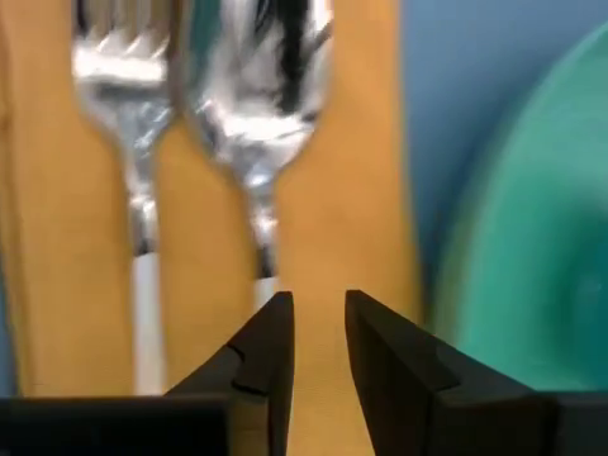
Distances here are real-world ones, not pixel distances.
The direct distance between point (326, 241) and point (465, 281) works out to 4.3 centimetres.
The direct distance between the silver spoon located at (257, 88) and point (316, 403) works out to 9.8 centimetres.
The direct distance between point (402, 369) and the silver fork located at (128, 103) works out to 8.7 centimetres.
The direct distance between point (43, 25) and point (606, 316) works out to 19.6 centimetres.
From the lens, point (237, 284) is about 11.8 centimetres away.
